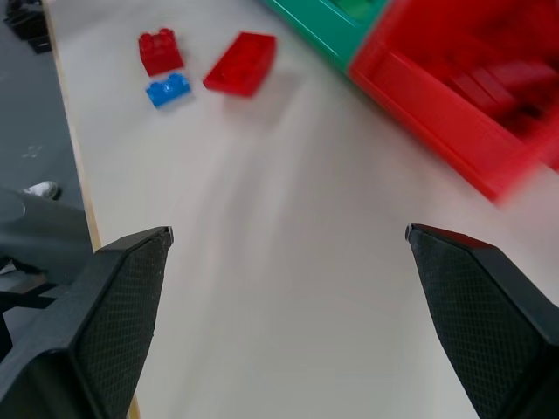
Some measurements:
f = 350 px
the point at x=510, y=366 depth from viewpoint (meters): 0.061
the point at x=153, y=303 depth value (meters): 0.086
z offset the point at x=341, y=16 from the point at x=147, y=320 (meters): 0.147
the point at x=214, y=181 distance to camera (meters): 0.228
